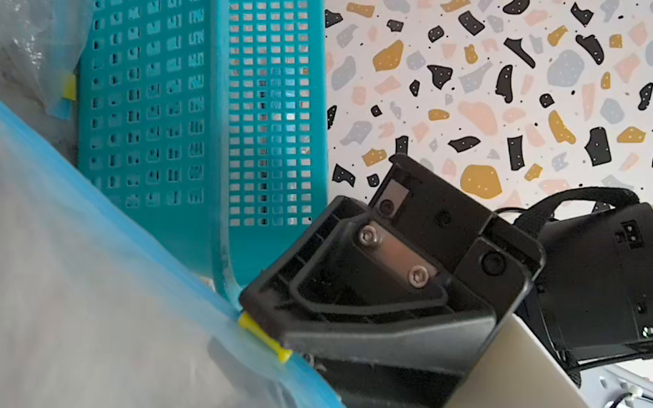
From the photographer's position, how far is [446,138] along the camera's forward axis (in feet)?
2.60

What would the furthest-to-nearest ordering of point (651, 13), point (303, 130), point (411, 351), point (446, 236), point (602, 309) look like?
1. point (651, 13)
2. point (303, 130)
3. point (602, 309)
4. point (446, 236)
5. point (411, 351)

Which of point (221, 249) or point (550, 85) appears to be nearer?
point (221, 249)

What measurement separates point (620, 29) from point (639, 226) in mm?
680

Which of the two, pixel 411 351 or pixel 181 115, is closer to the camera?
pixel 411 351

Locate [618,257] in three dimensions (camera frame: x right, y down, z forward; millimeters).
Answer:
(123, 21, 210)

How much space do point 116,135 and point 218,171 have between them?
72mm

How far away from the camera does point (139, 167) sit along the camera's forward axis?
24.0 cm

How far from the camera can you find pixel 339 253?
150 mm

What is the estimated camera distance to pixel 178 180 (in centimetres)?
22.8

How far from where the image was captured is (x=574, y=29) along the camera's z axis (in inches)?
30.07

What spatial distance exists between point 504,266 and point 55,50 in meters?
0.23

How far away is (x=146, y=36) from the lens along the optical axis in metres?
0.24

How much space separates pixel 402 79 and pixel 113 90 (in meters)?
0.62

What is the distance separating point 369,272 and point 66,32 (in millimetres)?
205

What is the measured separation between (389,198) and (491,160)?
655 millimetres

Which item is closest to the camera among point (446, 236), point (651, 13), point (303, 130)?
point (446, 236)

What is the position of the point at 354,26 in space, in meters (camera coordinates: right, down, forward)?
(0.045, -0.287, 0.829)

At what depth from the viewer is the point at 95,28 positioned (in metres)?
0.26

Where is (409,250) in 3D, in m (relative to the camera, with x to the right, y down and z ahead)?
(0.025, 0.014, 0.150)

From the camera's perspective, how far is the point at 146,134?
238mm

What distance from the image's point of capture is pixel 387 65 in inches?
32.12

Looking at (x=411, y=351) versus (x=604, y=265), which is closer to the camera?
(x=411, y=351)
